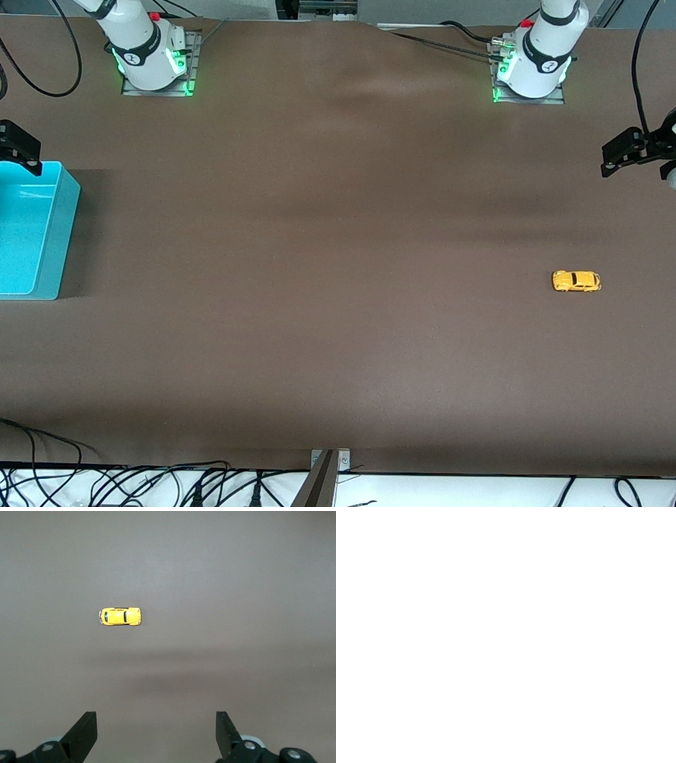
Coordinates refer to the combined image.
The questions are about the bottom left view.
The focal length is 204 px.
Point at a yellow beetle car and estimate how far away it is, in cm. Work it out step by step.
Position in the image: (120, 616)
Endpoints: (99, 616), (140, 616)
Size in the image = 140 − 99 = 41 px
Actual size ≈ 10.9 cm
Depth = focal length × actual size / size in the image = 204 × 10.9 / 41 = 54.2 cm
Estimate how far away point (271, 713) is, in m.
0.619
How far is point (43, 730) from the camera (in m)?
0.608
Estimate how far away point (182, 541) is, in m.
0.529
